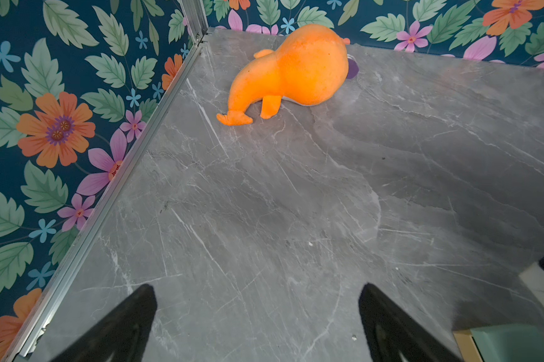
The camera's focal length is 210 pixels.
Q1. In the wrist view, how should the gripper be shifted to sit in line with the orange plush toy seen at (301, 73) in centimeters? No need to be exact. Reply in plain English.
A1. Needs 6 cm to the right and 7 cm up to point at the orange plush toy.

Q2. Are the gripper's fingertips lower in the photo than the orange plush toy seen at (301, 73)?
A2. Yes.

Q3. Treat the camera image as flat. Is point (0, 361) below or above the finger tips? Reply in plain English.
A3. In the camera image, point (0, 361) is below the finger tips.

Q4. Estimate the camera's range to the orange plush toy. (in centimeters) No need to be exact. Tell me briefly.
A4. The orange plush toy sits about 32 cm away.

